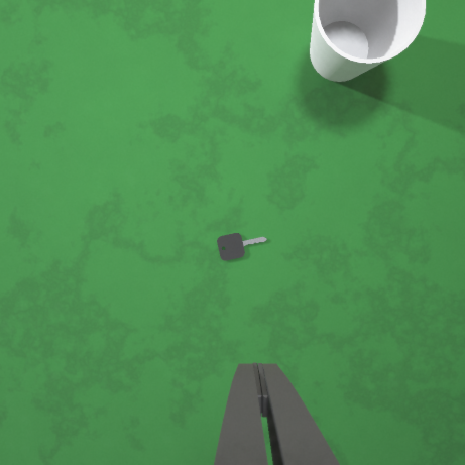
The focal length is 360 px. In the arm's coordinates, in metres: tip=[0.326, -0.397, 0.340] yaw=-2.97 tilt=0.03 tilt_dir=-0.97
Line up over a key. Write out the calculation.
Key: pixel (234, 245)
Where the gripper would land: (244, 264)
Error right in the picture: about -0.011 m
Error up in the picture: about 0.019 m
Picture right, in the arm's axes = (cos(yaw), sin(yaw)) = (cos(-2.97), sin(-2.97)) = (-0.985, -0.171)
Picture up, in the arm's axes = (-sin(yaw), cos(yaw)) = (0.171, -0.985)
Move = error right * picture right + error up * picture up = -0.011 * (-0.985, -0.171) + 0.019 * (0.171, -0.985) = (0.014, -0.017) m
Target = tip + move = (0.326, -0.397) + (0.014, -0.017) = (0.340, -0.414) m
Distance to move = sqrt(0.014^2 + (-0.017)^2) = 0.022 m
Already lined up (within 0.02 m)? 0.022 >= 0.02, so no
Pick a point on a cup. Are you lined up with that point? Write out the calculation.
Cup: pixel (363, 24)
Where the gripper would land: (244, 264)
Error right in the picture: about 0.112 m
Error up in the picture: about 0.236 m
Picture right, in the arm's axes = (cos(yaw), sin(yaw)) = (cos(-2.97), sin(-2.97)) = (-0.985, -0.171)
Picture up, in the arm's axes = (-sin(yaw), cos(yaw)) = (0.171, -0.985)
Move = error right * picture right + error up * picture up = 0.112 * (-0.985, -0.171) + 0.236 * (0.171, -0.985) = (-0.070, -0.252) m
Target = tip + move = (0.326, -0.397) + (-0.070, -0.252) = (0.256, -0.649) m
Distance to move = sqrt((-0.070)^2 + (-0.252)^2) = 0.262 m
Lined up (within 0.02 m)? 0.262 >= 0.02, so no
